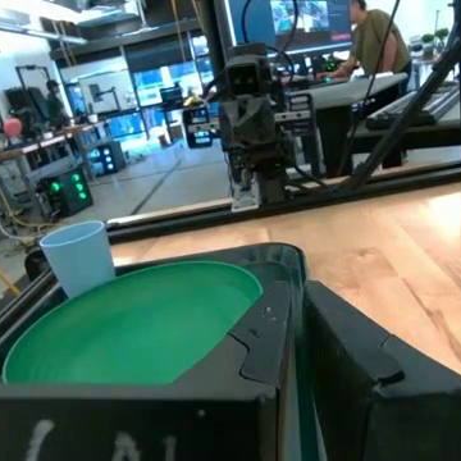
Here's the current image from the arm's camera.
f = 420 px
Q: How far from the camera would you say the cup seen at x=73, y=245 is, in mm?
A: 488 millimeters
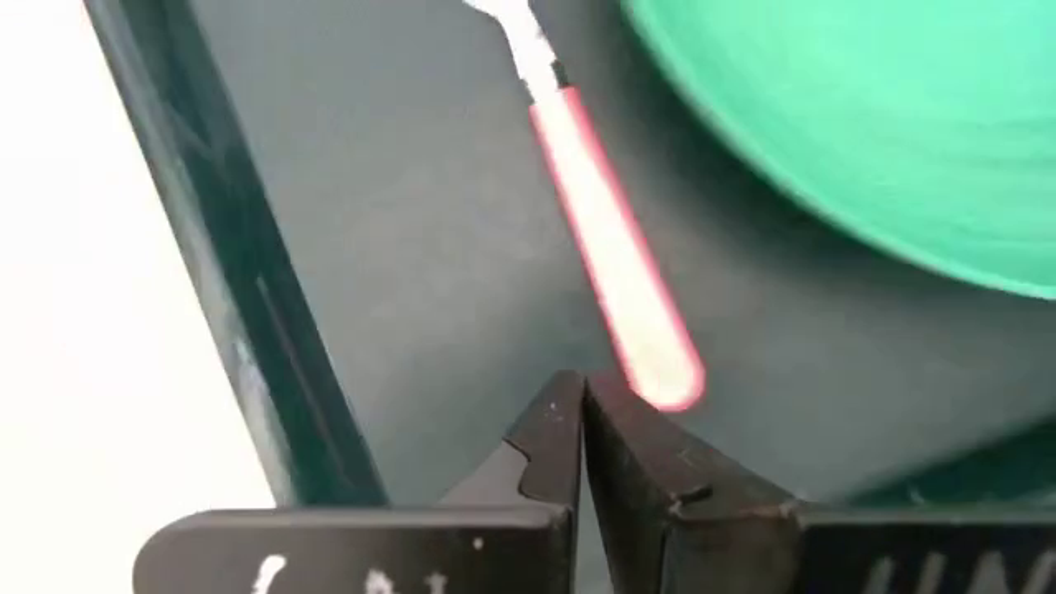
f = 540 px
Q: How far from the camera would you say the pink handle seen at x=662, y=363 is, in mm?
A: 156 millimeters
